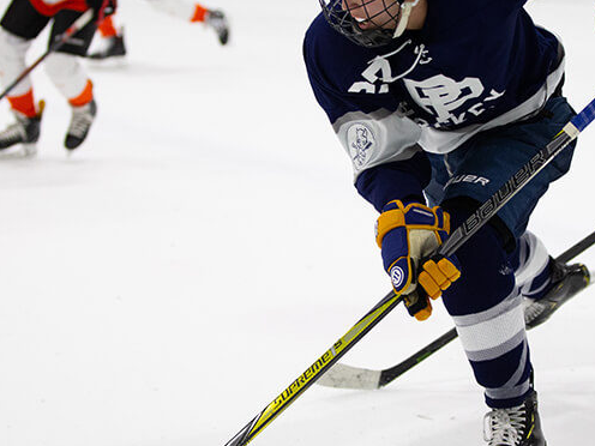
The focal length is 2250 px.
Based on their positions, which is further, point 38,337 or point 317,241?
point 317,241

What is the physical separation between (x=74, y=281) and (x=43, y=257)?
45cm

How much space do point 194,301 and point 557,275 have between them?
1226 millimetres

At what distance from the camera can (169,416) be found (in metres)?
4.43

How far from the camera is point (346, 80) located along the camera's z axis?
152 inches

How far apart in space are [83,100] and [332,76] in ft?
17.5

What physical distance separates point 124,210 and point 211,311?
1.98m

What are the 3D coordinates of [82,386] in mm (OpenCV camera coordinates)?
(-452, 344, 4740)

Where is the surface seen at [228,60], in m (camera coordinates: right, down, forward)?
(-0.42, -0.99, 13.75)

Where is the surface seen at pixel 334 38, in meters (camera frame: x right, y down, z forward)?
(0.06, -0.31, 3.85)

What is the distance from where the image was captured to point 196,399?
4.60 m

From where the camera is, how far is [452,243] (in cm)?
369

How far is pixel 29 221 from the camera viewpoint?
291 inches

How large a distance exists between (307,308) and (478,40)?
2010 mm

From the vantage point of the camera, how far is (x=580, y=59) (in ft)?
42.4

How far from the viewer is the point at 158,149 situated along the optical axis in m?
9.43

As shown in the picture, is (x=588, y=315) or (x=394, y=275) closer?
(x=394, y=275)

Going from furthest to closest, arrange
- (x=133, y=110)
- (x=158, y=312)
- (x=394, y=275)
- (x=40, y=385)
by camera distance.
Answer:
(x=133, y=110) → (x=158, y=312) → (x=40, y=385) → (x=394, y=275)

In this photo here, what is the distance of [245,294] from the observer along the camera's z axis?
595 cm

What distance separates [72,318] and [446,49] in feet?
6.70

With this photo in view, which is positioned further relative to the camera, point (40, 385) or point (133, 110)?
point (133, 110)

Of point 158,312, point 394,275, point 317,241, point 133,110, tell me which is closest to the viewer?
point 394,275

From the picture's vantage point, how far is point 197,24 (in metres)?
17.3
